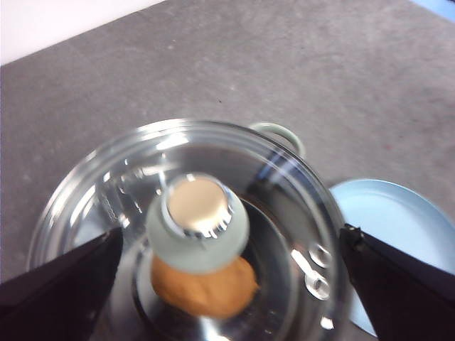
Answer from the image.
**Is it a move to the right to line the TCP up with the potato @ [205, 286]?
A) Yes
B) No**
B) No

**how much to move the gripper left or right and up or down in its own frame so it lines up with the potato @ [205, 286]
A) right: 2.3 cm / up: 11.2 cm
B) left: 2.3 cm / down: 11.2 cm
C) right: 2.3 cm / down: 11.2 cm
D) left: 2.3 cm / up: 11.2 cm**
B) left: 2.3 cm / down: 11.2 cm

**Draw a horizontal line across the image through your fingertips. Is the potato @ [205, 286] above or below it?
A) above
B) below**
B) below

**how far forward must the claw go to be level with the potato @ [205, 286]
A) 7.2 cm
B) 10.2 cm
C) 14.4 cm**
B) 10.2 cm

